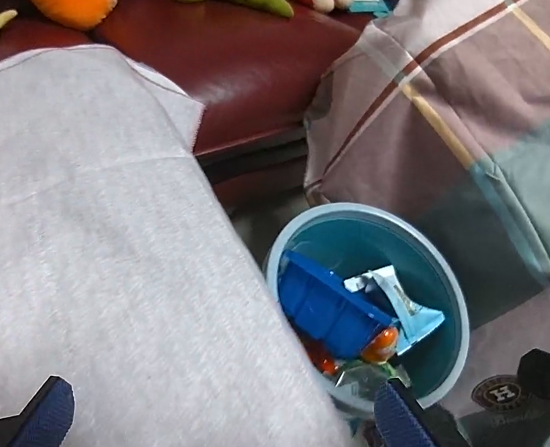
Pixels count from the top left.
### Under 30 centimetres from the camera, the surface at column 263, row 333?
yes

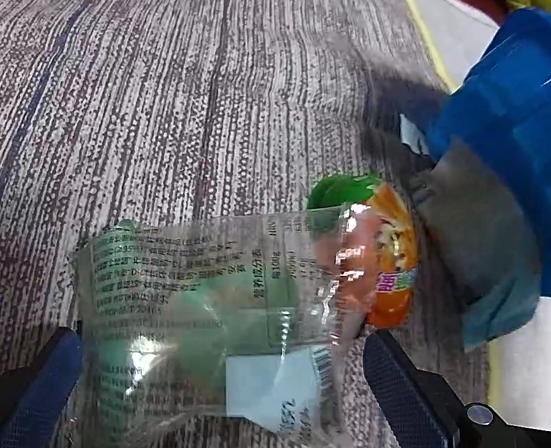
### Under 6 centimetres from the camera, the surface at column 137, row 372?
no

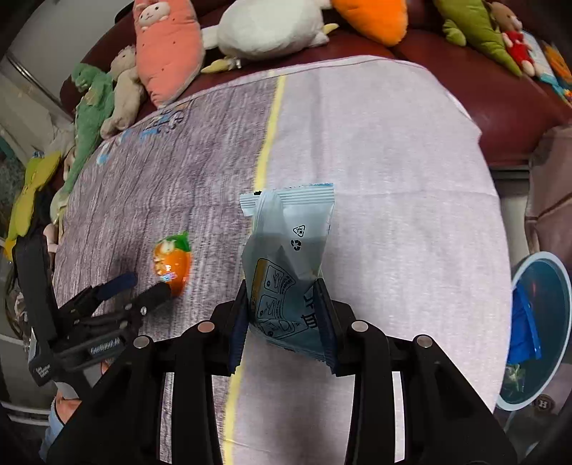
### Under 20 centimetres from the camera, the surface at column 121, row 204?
no

